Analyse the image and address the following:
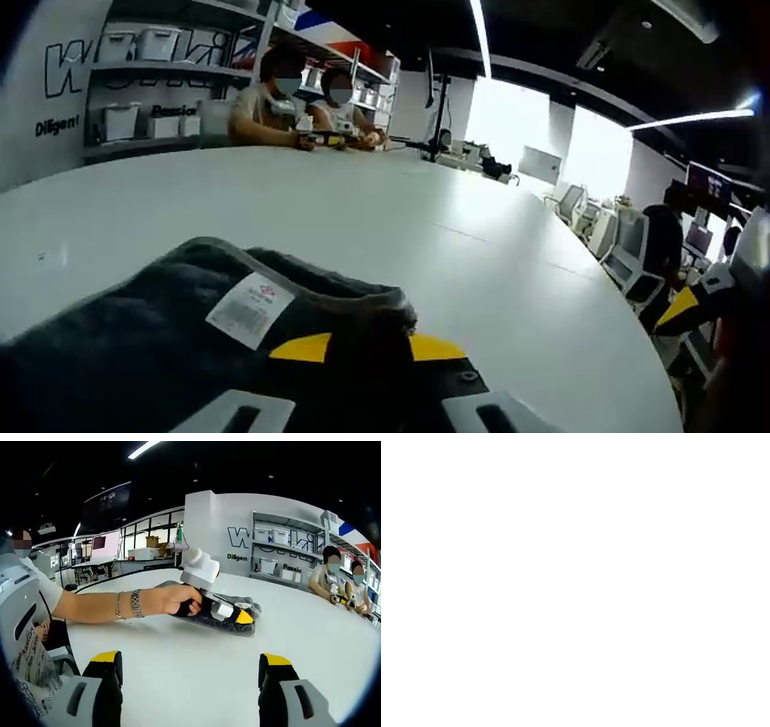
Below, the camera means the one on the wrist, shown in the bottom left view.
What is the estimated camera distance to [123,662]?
6.55 inches

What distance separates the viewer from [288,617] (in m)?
0.339

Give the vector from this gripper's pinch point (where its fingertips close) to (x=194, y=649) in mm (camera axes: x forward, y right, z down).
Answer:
(91, -4, 47)

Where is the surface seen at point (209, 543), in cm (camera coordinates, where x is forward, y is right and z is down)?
(270.3, 42.6, -114.9)

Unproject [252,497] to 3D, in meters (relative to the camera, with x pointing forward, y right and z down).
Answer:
(2.003, 1.412, -2.208)

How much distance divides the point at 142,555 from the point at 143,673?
2.529m

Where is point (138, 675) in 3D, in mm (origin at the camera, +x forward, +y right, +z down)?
(148, -78, 122)

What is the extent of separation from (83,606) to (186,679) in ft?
0.919

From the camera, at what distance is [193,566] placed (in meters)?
0.239

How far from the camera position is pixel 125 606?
0.245 meters

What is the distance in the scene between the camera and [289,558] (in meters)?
1.994

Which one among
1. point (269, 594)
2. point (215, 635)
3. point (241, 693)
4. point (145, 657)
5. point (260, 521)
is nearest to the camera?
point (241, 693)

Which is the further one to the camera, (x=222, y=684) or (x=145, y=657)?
(x=145, y=657)

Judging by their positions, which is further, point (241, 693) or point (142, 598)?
point (142, 598)

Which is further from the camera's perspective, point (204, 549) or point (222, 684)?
point (204, 549)

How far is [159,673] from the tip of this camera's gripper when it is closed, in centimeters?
9.2

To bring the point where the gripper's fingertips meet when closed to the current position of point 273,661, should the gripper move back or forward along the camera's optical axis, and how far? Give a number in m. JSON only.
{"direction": "back", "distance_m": 0.056}

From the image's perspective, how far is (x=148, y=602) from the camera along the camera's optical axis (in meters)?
0.245

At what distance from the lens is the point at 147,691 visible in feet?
0.407

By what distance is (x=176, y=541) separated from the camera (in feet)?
8.410

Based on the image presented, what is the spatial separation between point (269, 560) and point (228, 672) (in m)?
2.316

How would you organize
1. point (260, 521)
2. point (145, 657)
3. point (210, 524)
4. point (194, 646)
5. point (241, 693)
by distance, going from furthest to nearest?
point (210, 524) > point (260, 521) > point (194, 646) > point (145, 657) > point (241, 693)

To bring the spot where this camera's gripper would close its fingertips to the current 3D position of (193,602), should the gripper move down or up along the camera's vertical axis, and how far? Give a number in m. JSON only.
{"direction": "up", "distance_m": 0.037}

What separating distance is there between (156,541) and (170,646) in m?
3.102

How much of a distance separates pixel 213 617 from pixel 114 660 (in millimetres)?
240

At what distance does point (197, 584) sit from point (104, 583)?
667mm

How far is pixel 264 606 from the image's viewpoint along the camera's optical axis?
0.428 metres
